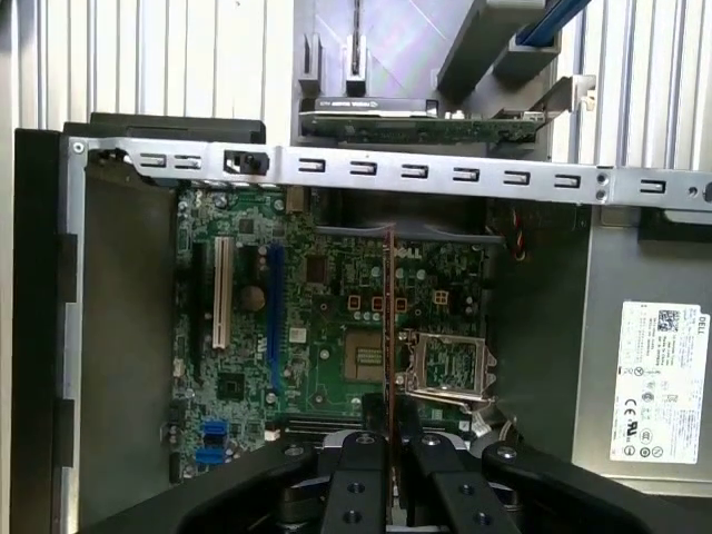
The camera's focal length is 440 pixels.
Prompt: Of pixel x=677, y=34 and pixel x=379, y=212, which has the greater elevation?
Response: pixel x=379, y=212

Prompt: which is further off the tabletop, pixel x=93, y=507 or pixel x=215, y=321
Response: pixel x=93, y=507

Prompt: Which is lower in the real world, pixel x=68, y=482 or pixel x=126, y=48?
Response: pixel x=126, y=48

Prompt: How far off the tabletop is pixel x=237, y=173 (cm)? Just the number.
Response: 16.9

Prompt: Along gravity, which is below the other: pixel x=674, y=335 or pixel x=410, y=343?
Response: pixel x=410, y=343

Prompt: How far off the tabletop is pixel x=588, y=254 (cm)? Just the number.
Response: 15.5

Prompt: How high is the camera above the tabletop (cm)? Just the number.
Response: 36.1

